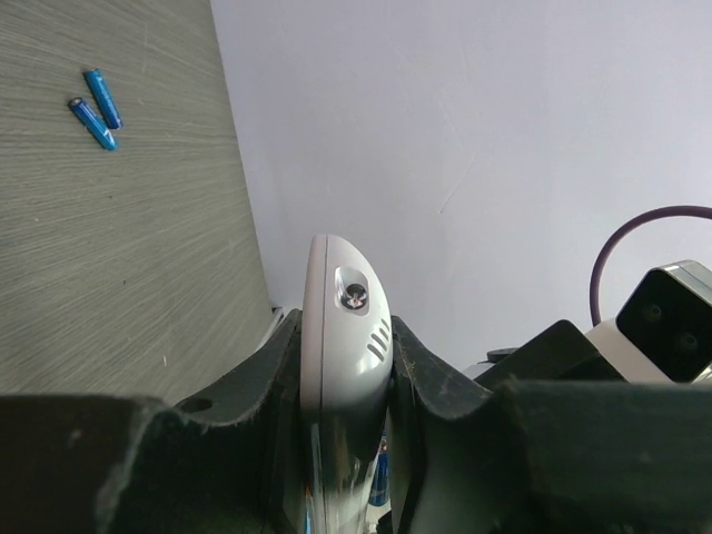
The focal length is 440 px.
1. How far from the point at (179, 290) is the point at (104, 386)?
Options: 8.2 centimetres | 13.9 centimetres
13.9 centimetres
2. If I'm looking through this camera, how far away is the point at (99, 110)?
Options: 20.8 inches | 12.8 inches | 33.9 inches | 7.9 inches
12.8 inches
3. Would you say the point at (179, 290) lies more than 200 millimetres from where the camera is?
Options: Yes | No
Yes
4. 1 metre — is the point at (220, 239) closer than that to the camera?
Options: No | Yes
Yes
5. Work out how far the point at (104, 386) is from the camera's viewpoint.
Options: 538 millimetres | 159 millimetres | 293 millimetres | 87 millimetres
293 millimetres
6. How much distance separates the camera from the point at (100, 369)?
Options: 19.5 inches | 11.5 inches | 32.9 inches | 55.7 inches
11.5 inches
